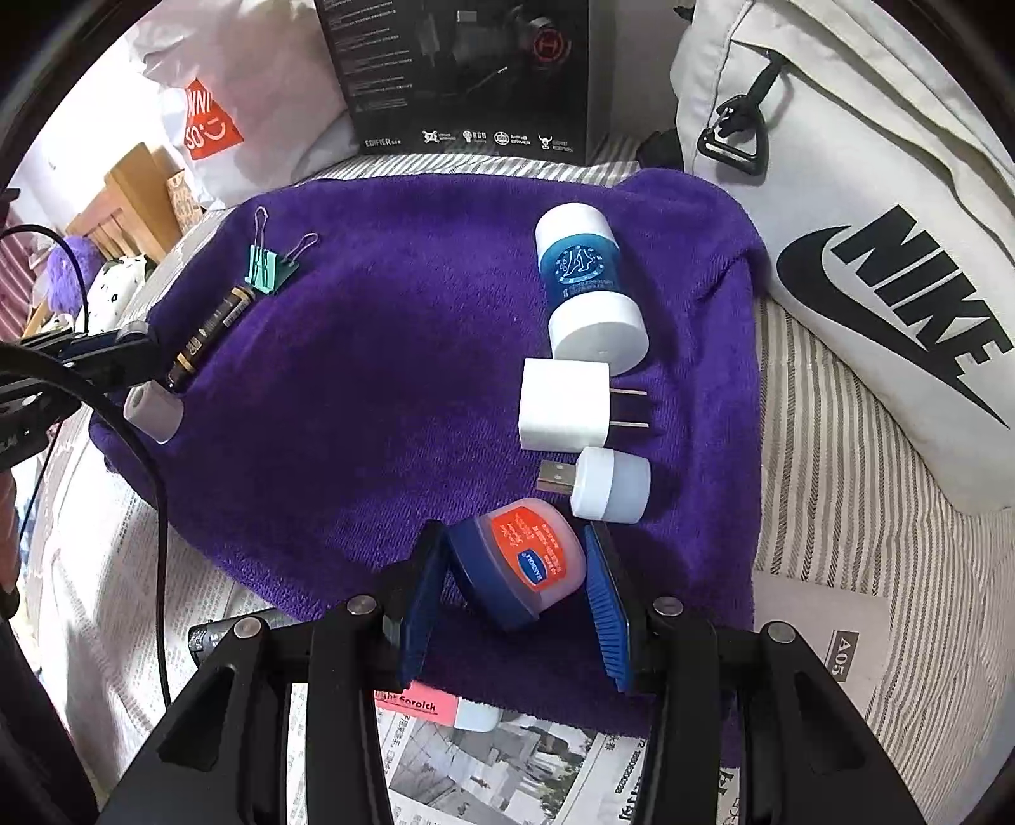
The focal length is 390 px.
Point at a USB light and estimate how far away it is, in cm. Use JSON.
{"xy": [610, 485], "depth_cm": 11.2}
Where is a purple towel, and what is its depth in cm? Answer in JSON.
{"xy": [393, 356], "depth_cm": 16.5}
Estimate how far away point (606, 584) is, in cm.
8.9
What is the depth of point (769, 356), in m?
0.159
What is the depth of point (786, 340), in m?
0.162
